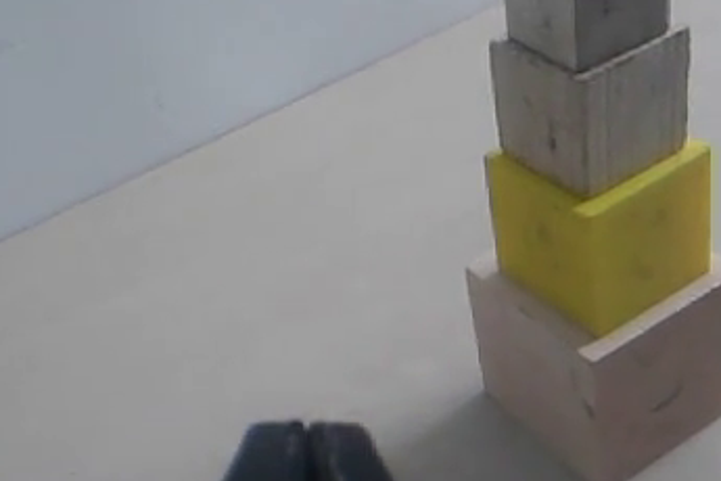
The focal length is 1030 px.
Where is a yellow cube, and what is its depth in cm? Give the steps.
Location: (605, 256)
Edges: (496, 248), (709, 232)
Size in pixels = sqrt((709 - 496)^2 + (248 - 232)^2) = 214 px
True size: about 7.5 cm
Distance = focal length * true size / size in pixels = 1030 * 7.5 / 214 = 36.1 cm
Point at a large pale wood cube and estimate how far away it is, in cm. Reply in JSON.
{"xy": [613, 402], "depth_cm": 37.4}
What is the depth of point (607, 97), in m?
0.32
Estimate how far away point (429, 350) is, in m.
0.48
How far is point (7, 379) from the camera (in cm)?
52.6
